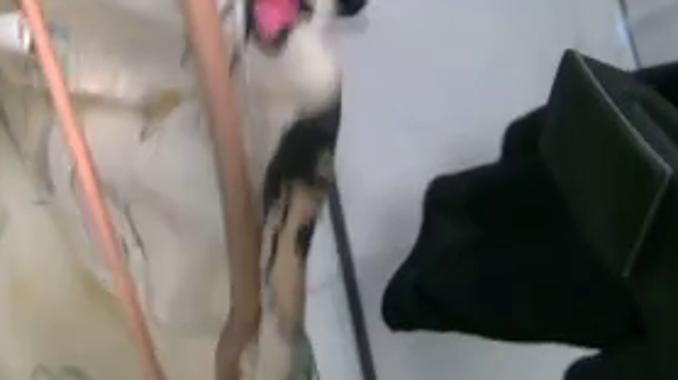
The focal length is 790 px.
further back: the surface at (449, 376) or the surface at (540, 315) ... surface at (449, 376)
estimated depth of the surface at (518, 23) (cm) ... 150
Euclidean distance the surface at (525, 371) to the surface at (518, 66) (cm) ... 53
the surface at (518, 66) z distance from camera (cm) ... 149
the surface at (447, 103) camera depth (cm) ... 140
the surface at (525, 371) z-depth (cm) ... 137
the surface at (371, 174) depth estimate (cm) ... 131
